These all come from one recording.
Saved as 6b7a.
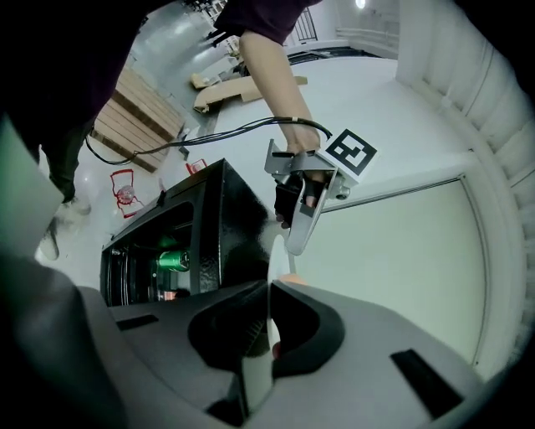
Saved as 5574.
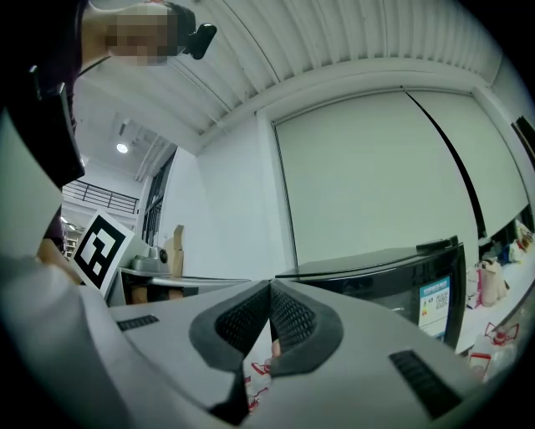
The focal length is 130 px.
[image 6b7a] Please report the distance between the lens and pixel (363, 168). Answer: 12.4 cm
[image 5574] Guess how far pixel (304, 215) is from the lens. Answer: 92.9 cm
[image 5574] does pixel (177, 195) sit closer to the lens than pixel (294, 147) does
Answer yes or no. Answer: no
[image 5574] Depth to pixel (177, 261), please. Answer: 131.3 cm
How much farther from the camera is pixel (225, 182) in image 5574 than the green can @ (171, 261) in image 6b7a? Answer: 91.3 cm
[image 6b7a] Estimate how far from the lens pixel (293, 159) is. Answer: 16.5 cm
